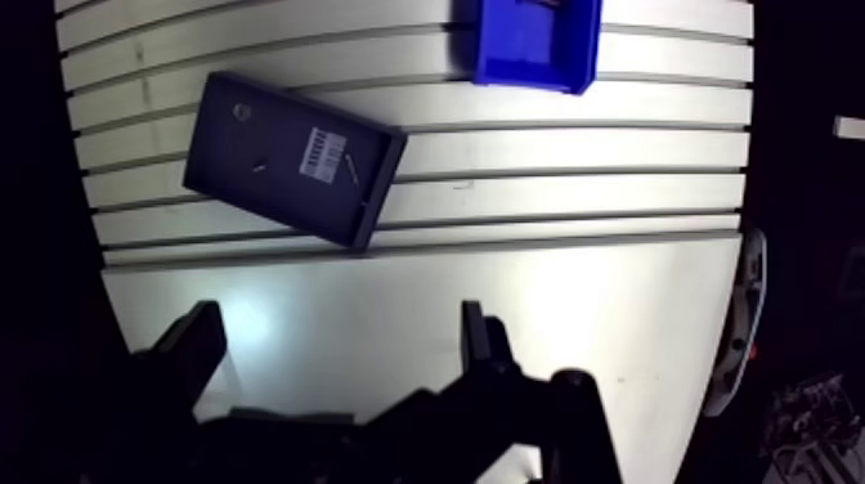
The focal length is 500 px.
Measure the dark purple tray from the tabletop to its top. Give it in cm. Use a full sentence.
The dark purple tray stands 2.5 cm high.
